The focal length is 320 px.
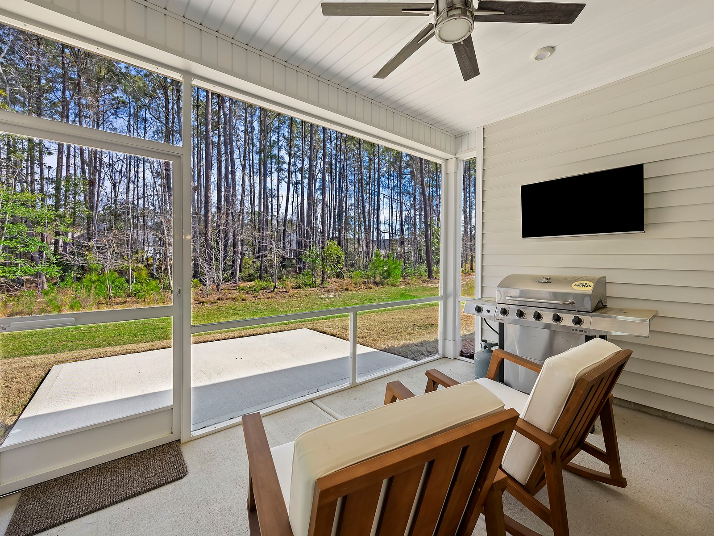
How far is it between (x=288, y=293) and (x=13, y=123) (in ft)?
6.61

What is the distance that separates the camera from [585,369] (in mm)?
1364

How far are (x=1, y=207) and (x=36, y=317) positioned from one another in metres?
0.65

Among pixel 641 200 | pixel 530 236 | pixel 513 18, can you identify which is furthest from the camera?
pixel 530 236

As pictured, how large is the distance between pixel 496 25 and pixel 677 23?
1.28 m

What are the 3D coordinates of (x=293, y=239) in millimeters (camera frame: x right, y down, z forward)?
(-591, -266, 3043)

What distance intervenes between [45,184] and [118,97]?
0.72 meters

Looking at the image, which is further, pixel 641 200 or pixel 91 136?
pixel 641 200

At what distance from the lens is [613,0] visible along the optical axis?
6.58 ft

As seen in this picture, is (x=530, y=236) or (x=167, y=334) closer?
(x=167, y=334)

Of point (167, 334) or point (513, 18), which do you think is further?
point (167, 334)

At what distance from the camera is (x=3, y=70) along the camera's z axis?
74.5 inches

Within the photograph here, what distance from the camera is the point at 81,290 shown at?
2097 millimetres

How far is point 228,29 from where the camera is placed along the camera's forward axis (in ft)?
7.79

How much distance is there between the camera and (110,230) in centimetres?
219

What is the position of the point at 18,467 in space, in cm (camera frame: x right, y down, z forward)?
(-194, 115, 191)

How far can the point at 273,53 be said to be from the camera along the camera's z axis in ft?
8.71

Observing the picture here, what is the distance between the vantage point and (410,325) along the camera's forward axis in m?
4.11

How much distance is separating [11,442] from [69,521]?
2.01 ft

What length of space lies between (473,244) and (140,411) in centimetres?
379

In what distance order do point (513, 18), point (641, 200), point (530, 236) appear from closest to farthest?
point (513, 18) → point (641, 200) → point (530, 236)

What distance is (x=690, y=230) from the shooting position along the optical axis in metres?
2.53

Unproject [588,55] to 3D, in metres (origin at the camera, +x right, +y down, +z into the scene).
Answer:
(1.90, -1.73, 2.57)
